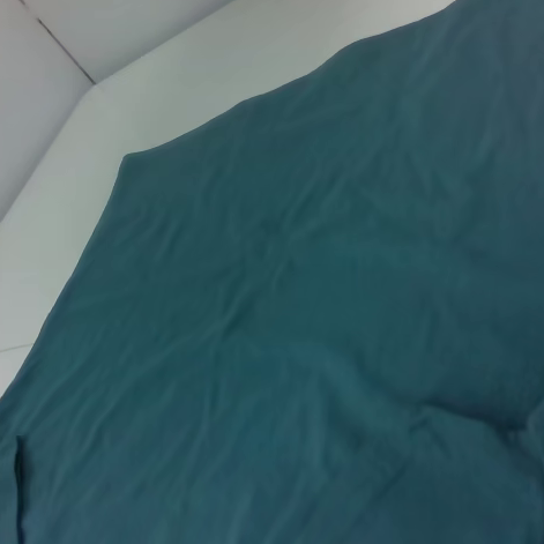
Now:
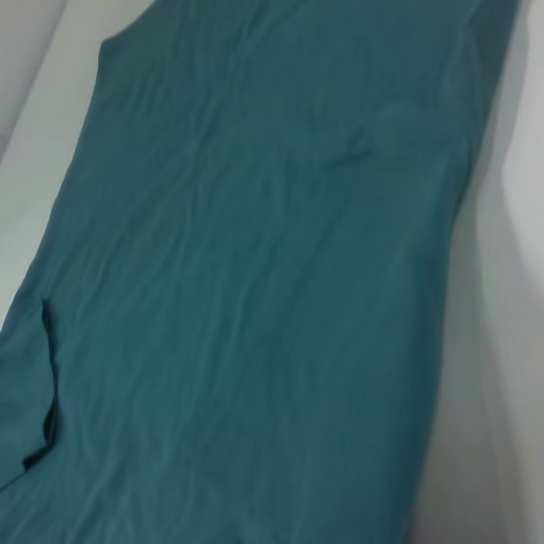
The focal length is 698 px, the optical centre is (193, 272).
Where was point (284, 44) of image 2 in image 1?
[343, 327]
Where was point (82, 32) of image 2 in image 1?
[85, 159]
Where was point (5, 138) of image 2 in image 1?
out of view
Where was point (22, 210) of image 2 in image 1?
out of view
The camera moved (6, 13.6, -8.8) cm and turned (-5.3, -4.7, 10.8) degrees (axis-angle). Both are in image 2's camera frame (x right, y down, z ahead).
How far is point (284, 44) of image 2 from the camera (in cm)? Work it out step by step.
Same point in image 1: (343, 327)
Lens distortion: small
With the camera's turn undone = (343, 327) rotated by (5.3, 4.7, -10.8) degrees = (405, 228)
Parallax in y = 228 - 44 = 184 px
Pixels from centre = 228 - 272 = -44 px
Depth = (focal length * move down - pixels from centre * move ahead) / parallax = (698 * 13.6 - (-44) * (-8.8)) / 184 = (9492.8 - 387.2) / 184 = 9105.6 / 184 = 49.5 cm
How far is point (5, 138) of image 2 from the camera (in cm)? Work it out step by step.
Same point in image 1: out of view, so can't triangulate
Depth by eye: about 116.9 cm
